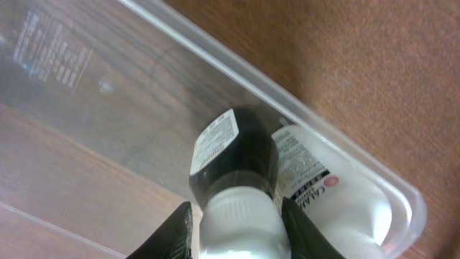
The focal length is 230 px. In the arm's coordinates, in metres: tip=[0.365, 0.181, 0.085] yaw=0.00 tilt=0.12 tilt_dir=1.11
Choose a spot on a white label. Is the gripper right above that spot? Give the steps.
White label: at (218, 136)
Going straight down, the gripper lands at: (222, 135)
Error right in the image ≈ -0.003 m
Error up in the image ≈ 0.017 m
Image right, in the arm's axes = (cos(yaw), sin(yaw)) = (cos(0.00), sin(0.00)) = (1.000, 0.000)
Image up, in the arm's axes = (-sin(yaw), cos(yaw)) = (0.000, 1.000)
Move = error right · image right + error up · image up = -0.003 · (1.000, 0.000) + 0.017 · (0.000, 1.000) = (-0.003, 0.017) m
New position = tip + move = (0.365, 0.181) + (-0.003, 0.017) = (0.362, 0.198) m
Distance to move = √((-0.003)² + 0.017²) = 0.017 m
Lined up (within 0.02 m)? 0.017 < 0.02, so yes
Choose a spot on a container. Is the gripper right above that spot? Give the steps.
Container: at (120, 79)
Going straight down, the gripper lands at: (222, 135)
Error right in the image ≈ -0.073 m
Error up in the image ≈ 0.044 m
Image right, in the arm's axes = (cos(yaw), sin(yaw)) = (cos(0.00), sin(0.00)) = (1.000, 0.000)
Image up, in the arm's axes = (-sin(yaw), cos(yaw)) = (0.000, 1.000)
Move = error right · image right + error up · image up = -0.073 · (1.000, 0.000) + 0.044 · (0.000, 1.000) = (-0.073, 0.044) m
New position = tip + move = (0.365, 0.181) + (-0.073, 0.044) = (0.292, 0.225) m
Distance to move = √((-0.073)² + 0.044²) = 0.085 m
Lined up (within 0.02 m)? 0.085 ≥ 0.02, so no
